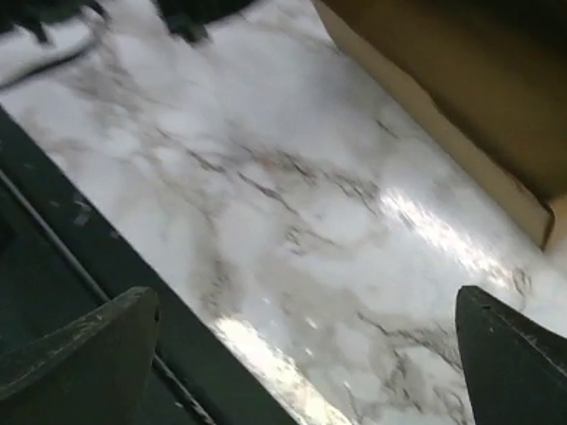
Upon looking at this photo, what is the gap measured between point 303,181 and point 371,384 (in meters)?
0.117

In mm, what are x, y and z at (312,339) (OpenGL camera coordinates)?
(15, -65, -288)

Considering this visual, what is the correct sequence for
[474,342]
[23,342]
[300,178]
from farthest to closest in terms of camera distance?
[23,342] → [300,178] → [474,342]

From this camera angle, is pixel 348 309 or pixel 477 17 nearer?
pixel 348 309

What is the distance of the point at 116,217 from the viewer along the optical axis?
363mm

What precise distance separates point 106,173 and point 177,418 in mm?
166

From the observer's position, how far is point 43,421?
0.094m

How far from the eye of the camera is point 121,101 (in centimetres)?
39.5

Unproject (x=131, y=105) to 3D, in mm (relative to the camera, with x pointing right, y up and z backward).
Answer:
(-102, 72, -390)

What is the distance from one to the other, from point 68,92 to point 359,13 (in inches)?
8.62

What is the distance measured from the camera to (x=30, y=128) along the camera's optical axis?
0.421 metres

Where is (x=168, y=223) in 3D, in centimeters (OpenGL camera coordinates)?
(-6.9, -0.7, -34.7)

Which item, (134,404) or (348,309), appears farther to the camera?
(348,309)

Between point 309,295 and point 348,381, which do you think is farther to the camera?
point 309,295

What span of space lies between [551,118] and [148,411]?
264 mm

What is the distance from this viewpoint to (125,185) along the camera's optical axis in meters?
0.369

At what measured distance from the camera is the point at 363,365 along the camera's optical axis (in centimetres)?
27.4

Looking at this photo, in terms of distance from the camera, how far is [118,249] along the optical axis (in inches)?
14.06

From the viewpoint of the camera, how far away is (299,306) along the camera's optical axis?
0.297m

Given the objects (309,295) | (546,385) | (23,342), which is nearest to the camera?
(546,385)

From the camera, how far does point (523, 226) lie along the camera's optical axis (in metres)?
0.259

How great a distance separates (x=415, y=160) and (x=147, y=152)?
17.4 cm

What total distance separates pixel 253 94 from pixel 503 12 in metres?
0.152
